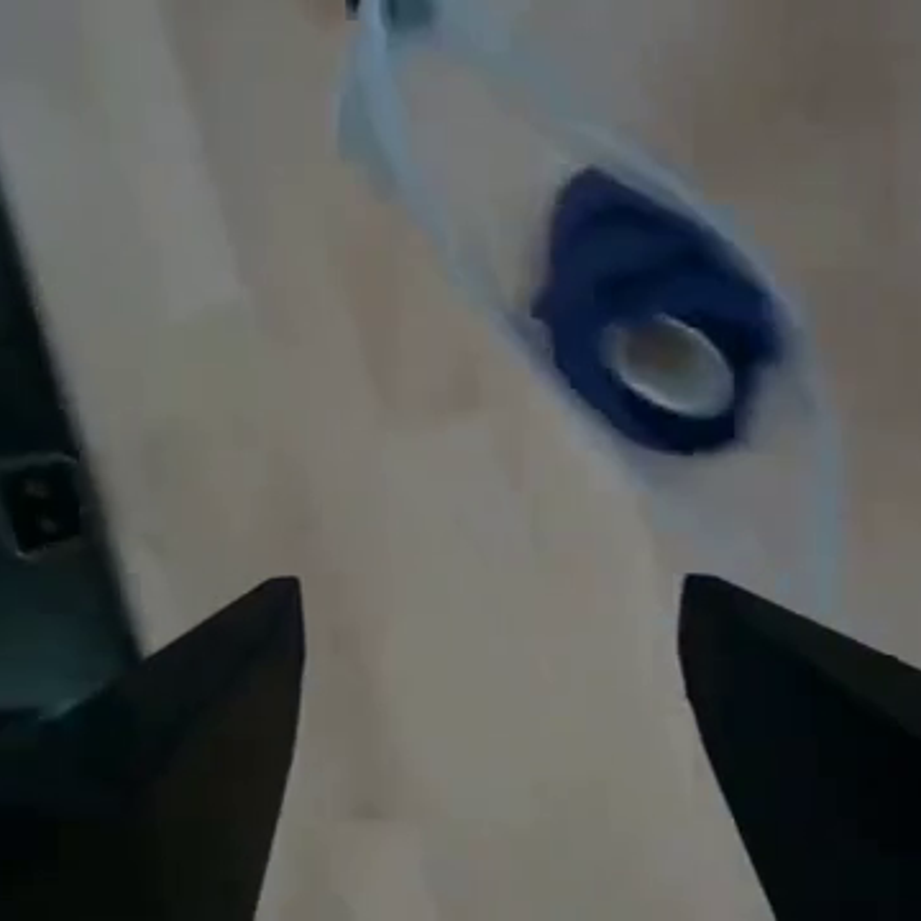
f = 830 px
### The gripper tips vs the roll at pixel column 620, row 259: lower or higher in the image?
In the image, the gripper tips appear lower than the roll at pixel column 620, row 259.

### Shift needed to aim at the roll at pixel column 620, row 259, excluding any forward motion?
Jog 1.0 inches to the right and 1.5 inches up.

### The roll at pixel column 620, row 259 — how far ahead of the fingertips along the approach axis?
Roughly 2.2 inches ahead of the tips.

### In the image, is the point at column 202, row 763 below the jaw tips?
Yes.

